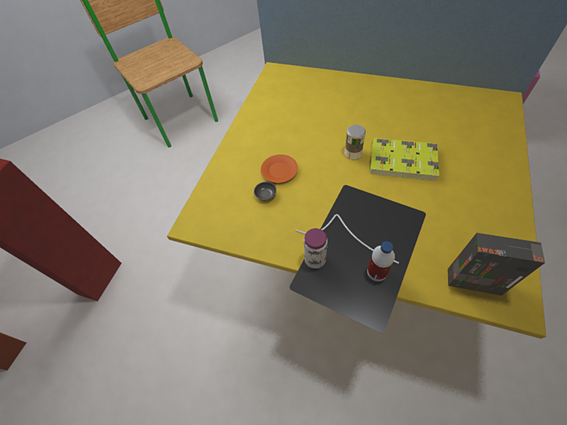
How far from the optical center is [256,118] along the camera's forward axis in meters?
1.456

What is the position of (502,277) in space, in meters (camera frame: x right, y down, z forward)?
(0.572, 0.169, 0.873)

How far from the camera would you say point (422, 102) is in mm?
1437

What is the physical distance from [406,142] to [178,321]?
130.3 centimetres

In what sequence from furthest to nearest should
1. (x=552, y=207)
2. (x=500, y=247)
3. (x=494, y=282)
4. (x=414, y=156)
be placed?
(x=552, y=207) > (x=414, y=156) > (x=494, y=282) > (x=500, y=247)

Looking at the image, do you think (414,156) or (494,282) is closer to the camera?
(494,282)

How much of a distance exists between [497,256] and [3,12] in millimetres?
2761

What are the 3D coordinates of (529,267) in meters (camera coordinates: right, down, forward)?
(0.592, 0.132, 0.807)

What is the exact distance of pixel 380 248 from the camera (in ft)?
2.922

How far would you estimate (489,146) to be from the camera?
127.2 centimetres

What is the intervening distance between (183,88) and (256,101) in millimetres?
1402

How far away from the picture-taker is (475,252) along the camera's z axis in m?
0.818

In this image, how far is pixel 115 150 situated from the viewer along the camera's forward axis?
7.586ft

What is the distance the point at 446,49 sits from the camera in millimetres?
1378

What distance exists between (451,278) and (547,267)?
104.5cm

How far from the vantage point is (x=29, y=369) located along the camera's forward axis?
1539mm

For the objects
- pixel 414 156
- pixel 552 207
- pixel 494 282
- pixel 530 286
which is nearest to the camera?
pixel 494 282

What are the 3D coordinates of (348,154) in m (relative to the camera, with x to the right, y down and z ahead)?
(0.245, -0.221, 1.266)

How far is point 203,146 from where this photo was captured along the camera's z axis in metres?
2.273

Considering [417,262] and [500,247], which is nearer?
[500,247]

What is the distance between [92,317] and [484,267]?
1706mm

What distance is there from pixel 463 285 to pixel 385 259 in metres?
0.260
